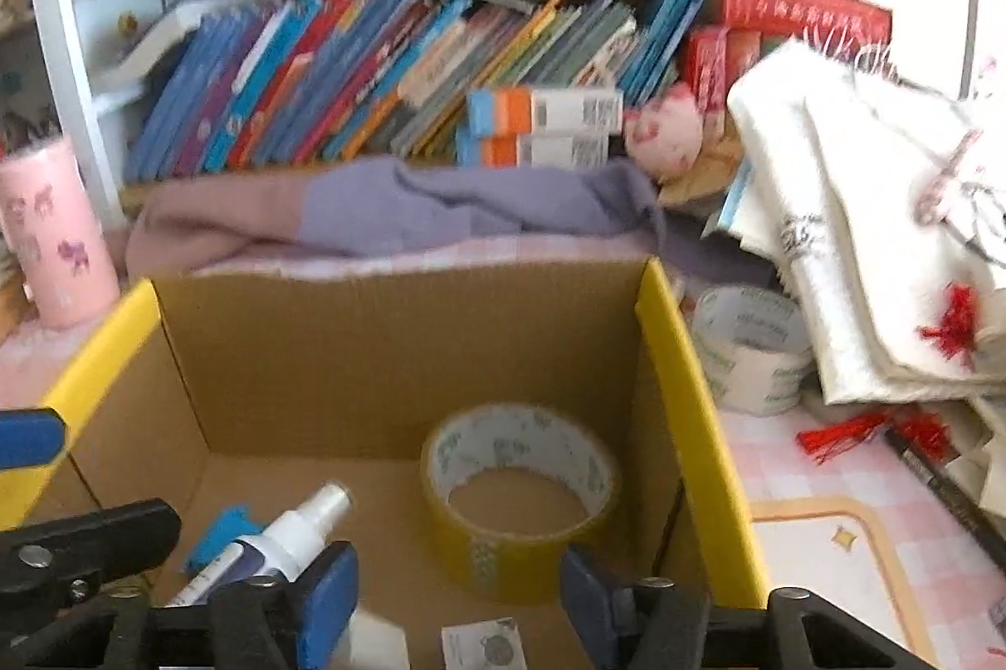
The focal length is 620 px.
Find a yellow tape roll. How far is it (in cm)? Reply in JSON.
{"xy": [505, 566], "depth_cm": 24.0}
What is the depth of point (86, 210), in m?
0.45
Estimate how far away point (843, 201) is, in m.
0.34
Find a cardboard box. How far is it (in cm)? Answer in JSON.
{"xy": [210, 395], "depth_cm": 30.8}
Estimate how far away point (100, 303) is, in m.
0.49
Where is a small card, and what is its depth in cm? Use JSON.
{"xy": [482, 657], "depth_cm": 22.3}
